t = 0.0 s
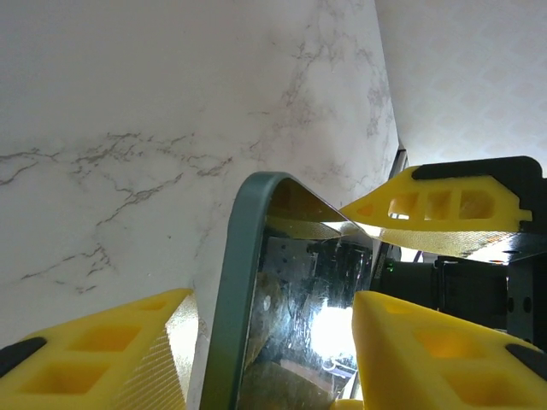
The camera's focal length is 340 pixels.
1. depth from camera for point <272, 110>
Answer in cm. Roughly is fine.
23 centimeters
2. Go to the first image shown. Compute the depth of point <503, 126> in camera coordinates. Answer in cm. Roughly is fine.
56 centimeters
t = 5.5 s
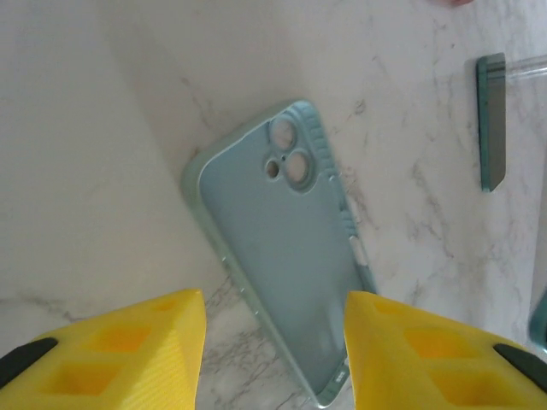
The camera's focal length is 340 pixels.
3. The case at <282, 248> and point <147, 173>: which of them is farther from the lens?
The case at <282, 248>
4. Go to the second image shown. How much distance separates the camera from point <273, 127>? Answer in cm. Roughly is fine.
15 centimeters
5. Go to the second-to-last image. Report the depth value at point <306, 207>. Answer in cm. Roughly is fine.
9 centimeters
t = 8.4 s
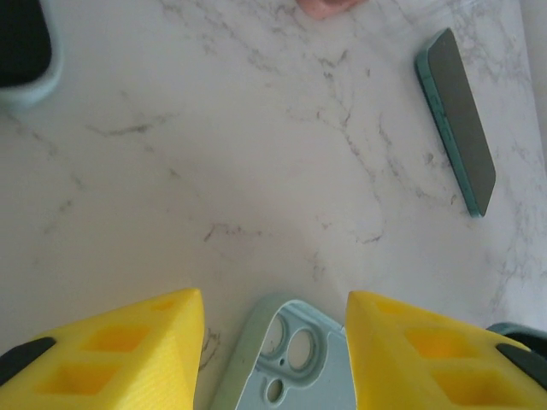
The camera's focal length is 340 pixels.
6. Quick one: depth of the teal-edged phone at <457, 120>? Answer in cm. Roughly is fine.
25 centimeters
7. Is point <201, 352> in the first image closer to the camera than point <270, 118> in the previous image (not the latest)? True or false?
False
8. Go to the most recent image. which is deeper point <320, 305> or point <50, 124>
Point <320, 305>
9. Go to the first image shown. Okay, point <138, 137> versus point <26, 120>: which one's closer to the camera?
Point <26, 120>
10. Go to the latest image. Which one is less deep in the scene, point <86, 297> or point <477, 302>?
Point <86, 297>
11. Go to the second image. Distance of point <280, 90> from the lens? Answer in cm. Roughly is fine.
15 centimeters
